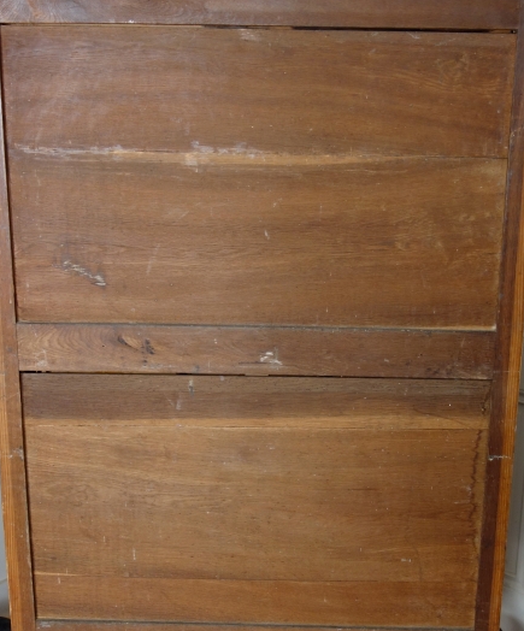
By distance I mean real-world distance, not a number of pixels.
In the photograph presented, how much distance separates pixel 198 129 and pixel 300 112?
14cm

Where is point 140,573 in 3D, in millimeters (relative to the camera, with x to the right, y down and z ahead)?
(-185, 393, 1392)

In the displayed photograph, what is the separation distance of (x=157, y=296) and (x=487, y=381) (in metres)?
0.49

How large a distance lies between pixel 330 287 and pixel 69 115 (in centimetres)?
42

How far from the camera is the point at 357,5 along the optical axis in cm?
121

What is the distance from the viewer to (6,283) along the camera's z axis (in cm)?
130

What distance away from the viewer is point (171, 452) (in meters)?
1.35

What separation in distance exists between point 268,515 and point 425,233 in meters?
0.47

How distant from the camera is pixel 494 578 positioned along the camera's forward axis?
1.39 metres

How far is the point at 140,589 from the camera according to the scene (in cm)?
140

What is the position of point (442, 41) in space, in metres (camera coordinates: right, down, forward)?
(0.24, -0.36, 1.22)

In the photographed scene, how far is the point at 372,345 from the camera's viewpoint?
1303mm

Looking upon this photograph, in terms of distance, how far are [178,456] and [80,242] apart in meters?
0.34

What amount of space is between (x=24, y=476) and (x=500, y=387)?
708 mm

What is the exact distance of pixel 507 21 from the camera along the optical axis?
4.00 feet

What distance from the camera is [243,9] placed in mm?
1212

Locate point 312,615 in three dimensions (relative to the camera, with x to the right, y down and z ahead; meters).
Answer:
(0.08, 0.46, 1.41)

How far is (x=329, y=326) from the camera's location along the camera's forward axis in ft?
4.28
